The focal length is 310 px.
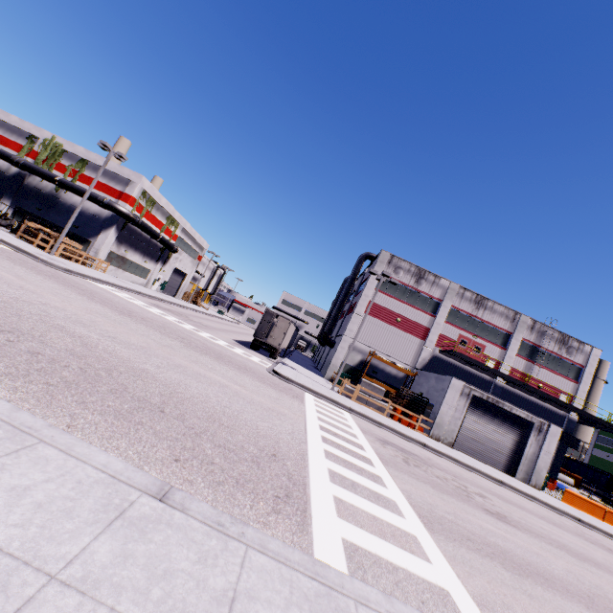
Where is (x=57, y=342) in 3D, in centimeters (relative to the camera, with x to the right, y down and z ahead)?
(-606, 88, 747)

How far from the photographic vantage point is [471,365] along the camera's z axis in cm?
3097

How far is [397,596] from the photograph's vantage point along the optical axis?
4176 millimetres

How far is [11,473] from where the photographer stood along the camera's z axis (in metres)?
2.88

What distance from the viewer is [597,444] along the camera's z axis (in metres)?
69.9

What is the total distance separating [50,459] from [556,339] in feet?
134

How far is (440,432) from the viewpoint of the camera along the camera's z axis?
22.9 meters

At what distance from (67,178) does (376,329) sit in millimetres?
36283

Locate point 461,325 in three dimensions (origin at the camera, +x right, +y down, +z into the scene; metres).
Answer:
(16.29, 1.97, 32.28)

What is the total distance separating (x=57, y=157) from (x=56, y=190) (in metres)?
3.63

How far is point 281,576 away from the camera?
10.5ft

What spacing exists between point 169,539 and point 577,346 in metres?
41.6

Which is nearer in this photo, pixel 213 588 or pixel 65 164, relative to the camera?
pixel 213 588

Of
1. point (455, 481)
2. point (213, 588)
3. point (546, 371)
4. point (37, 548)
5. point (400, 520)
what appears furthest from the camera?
point (546, 371)

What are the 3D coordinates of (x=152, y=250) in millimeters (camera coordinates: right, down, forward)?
(-20078, -7318, 40031)

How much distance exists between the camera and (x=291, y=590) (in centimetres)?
307

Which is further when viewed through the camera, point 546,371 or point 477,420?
point 546,371

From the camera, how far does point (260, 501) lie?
4855mm

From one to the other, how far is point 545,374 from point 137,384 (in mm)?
38036

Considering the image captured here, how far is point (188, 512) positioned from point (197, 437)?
272cm

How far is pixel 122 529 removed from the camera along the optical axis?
112 inches

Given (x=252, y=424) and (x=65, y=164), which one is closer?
(x=252, y=424)

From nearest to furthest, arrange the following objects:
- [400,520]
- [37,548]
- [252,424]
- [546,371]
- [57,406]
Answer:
[37,548] < [57,406] < [400,520] < [252,424] < [546,371]
